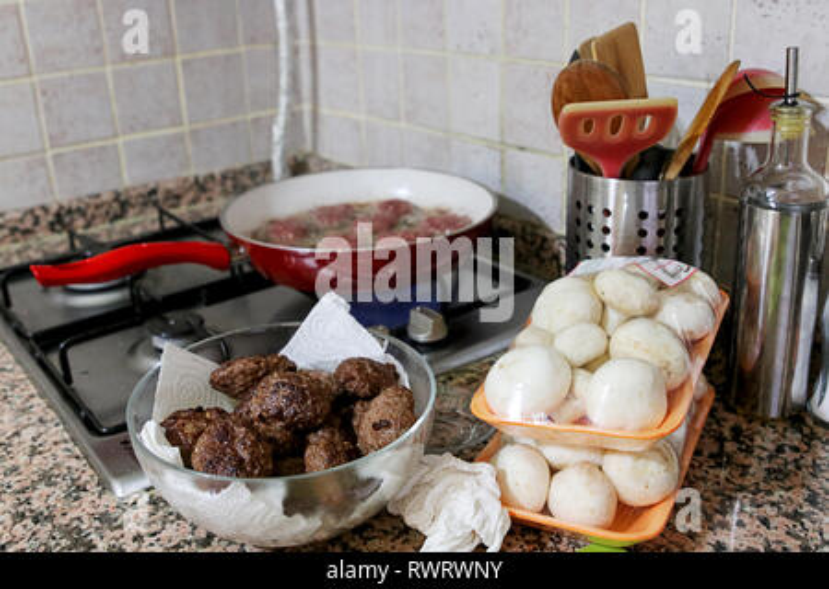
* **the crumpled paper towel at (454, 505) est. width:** 78 millimetres
